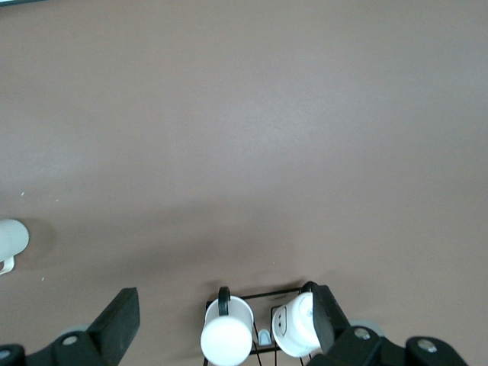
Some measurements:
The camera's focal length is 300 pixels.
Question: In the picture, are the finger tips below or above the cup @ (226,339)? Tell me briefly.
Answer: In the picture, the finger tips are above the cup @ (226,339).

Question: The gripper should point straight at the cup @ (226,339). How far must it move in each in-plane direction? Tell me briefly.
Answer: I'd say 20 mm to the left and 244 mm down.

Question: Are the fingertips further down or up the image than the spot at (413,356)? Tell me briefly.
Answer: The fingertips are further up in the image.

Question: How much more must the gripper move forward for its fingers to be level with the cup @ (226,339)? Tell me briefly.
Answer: Looks like 312 mm.

